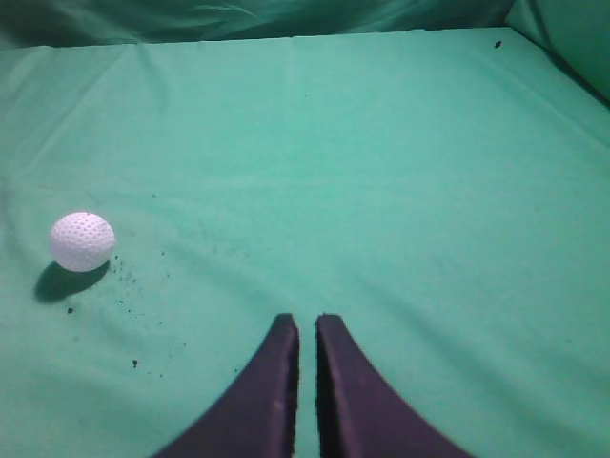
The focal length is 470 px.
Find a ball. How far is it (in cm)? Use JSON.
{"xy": [82, 240], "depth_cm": 29.3}
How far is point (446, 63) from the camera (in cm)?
53.1
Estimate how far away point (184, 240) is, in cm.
33.2
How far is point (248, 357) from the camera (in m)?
0.255
